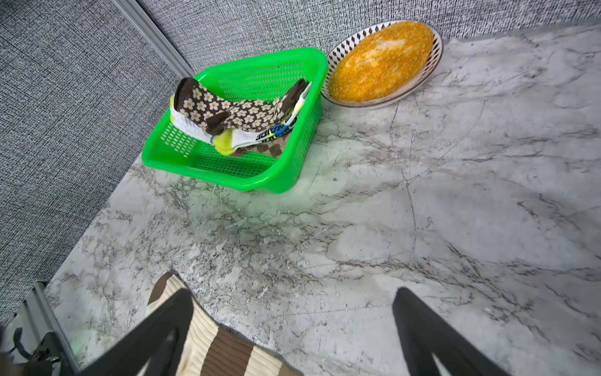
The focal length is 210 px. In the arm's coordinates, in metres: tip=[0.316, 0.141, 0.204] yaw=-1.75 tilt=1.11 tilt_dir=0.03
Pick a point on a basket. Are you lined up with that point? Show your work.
Basket: at (259, 77)
Going straight down, the gripper lands at: (358, 324)
Error right in the picture ≈ -0.124 m
Error up in the picture ≈ 0.414 m
Picture right, in the arm's axes = (cos(yaw), sin(yaw)) = (cos(-1.75), sin(-1.75)) = (-0.178, -0.984)
Picture up, in the arm's axes = (-sin(yaw), cos(yaw)) = (0.984, -0.178)
Move = error right * picture right + error up * picture up = -0.124 * (-0.178, -0.984) + 0.414 * (0.984, -0.178) = (0.429, 0.048) m
Goal = tip + move = (0.316, 0.141) + (0.429, 0.048) = (0.745, 0.189) m
Length of the move = sqrt(0.429^2 + 0.048^2) = 0.432 m
Lined up (within 0.02 m)? 0.432 >= 0.02, so no
